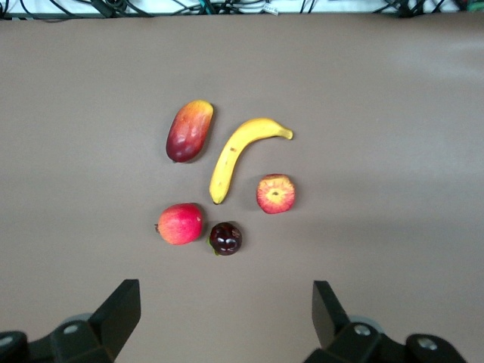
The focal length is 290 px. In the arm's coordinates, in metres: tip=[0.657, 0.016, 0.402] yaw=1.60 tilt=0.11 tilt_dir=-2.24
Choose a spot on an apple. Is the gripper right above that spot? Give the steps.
Apple: at (276, 190)
Going straight down, the gripper lands at: (257, 213)
Gap right in the picture ≈ 0.035 m
Gap up in the picture ≈ 0.045 m
Picture right, in the arm's axes = (cos(yaw), sin(yaw)) = (cos(1.60), sin(1.60)) = (-0.029, 1.000)
Picture up, in the arm's axes = (-sin(yaw), cos(yaw)) = (-1.000, -0.029)
Move = gap right · picture right + gap up · picture up = 0.035 · (-0.029, 1.000) + 0.045 · (-1.000, -0.029) = (-0.046, 0.034) m
Target = tip + move = (0.657, 0.016) + (-0.046, 0.034) = (0.611, 0.050) m
Distance to move = √((-0.046)² + 0.034²) = 0.057 m
Lined up (within 0.02 m)? 0.057 ≥ 0.02, so no
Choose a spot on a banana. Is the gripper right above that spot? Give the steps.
Banana: at (255, 128)
Going straight down, the gripper lands at: (257, 213)
Gap right in the picture ≈ 0.002 m
Gap up in the picture ≈ 0.155 m
Picture right, in the arm's axes = (cos(yaw), sin(yaw)) = (cos(1.60), sin(1.60)) = (-0.029, 1.000)
Picture up, in the arm's axes = (-sin(yaw), cos(yaw)) = (-1.000, -0.029)
Move = gap right · picture right + gap up · picture up = 0.002 · (-0.029, 1.000) + 0.155 · (-1.000, -0.029) = (-0.155, -0.002) m
Target = tip + move = (0.657, 0.016) + (-0.155, -0.002) = (0.502, 0.014) m
Distance to move = √((-0.155)² + (-0.002)²) = 0.155 m
Lined up (within 0.02 m)? 0.155 ≥ 0.02, so no
